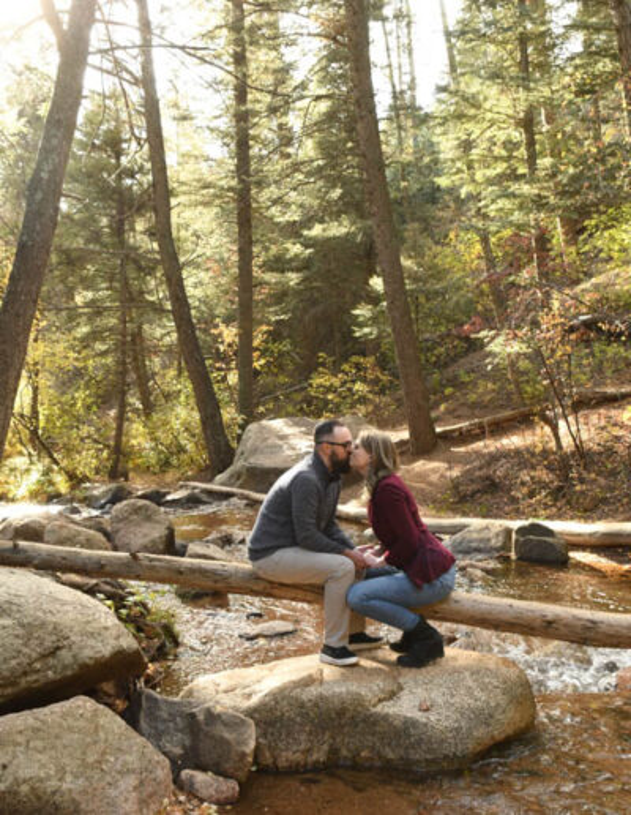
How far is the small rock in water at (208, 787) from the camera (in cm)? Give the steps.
Opposite edges: (177, 777), (238, 797)
Actual size ≈ 36.4 cm
Apparent size = √((238 - 177)² + (797 - 777)²) = 64 px
Focal length ≈ 660 px
Depth = focal length × actual size / apparent size = 660 × 36.4 / 64 = 375.4 cm
